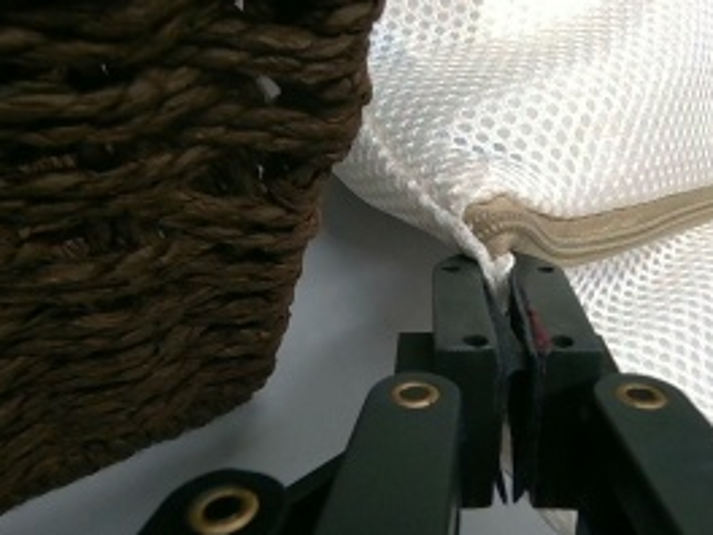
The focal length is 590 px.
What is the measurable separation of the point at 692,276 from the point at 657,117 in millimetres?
46

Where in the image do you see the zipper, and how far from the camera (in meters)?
(673,206), 0.160 meters

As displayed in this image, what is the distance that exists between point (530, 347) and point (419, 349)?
0.016 m

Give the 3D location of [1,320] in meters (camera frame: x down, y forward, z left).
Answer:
(0.006, 0.077, 0.043)

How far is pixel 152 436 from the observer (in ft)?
0.406

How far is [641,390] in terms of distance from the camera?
2.57 inches

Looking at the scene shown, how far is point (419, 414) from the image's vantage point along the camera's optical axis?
64 mm

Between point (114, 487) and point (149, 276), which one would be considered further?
point (114, 487)

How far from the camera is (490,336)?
0.076m

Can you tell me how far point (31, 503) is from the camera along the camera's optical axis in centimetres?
11.9

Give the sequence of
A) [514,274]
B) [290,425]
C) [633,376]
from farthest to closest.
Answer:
[290,425], [514,274], [633,376]

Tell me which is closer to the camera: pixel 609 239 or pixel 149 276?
pixel 149 276

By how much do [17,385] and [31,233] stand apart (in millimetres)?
30

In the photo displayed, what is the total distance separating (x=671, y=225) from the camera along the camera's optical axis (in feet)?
0.522

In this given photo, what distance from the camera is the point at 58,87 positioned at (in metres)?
0.056

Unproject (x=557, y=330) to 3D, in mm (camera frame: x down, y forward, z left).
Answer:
(8, 76, -27)

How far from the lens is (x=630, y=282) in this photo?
0.476ft
